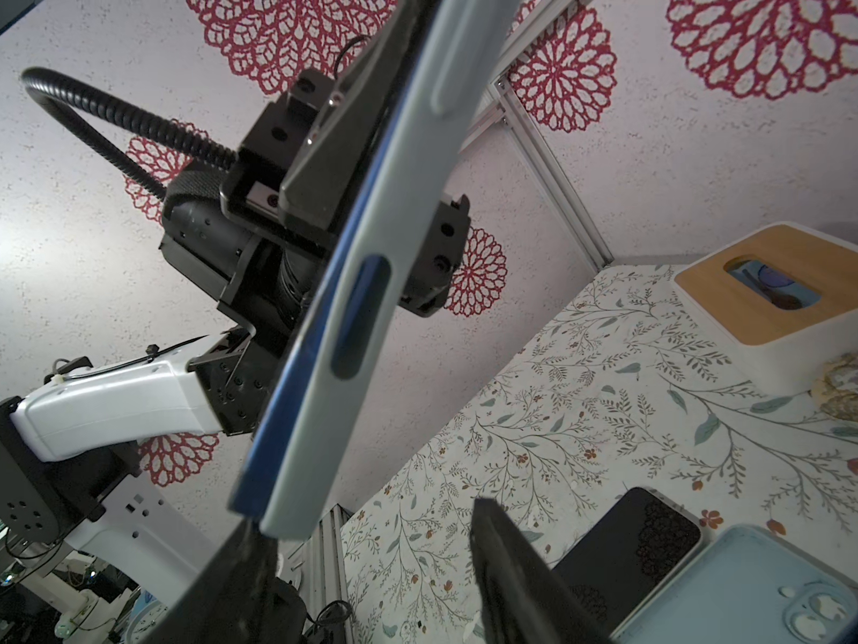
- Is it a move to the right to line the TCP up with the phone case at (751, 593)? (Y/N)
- Y
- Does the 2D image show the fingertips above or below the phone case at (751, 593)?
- Above
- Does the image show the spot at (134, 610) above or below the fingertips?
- Below
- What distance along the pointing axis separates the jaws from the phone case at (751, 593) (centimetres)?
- Roughly 9.0 centimetres
